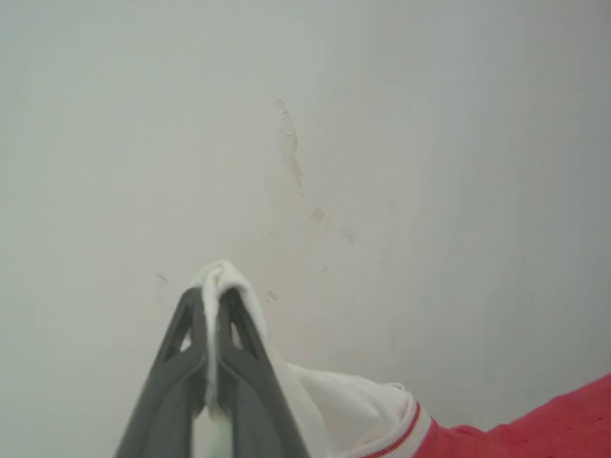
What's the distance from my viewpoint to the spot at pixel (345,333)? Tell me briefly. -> About 18.4 inches from the camera.
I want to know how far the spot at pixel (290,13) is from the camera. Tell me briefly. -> Roughly 18.1 inches from the viewpoint.
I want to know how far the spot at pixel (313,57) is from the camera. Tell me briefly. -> The depth is 18.6 inches.
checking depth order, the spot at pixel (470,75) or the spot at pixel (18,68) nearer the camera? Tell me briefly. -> That's the spot at pixel (18,68).
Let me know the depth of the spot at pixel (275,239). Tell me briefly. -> Looks like 17.4 inches.
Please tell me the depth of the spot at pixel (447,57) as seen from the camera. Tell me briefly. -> Estimated at 21.4 inches.
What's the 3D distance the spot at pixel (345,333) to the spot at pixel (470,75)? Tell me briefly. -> Close to 14.4 inches.
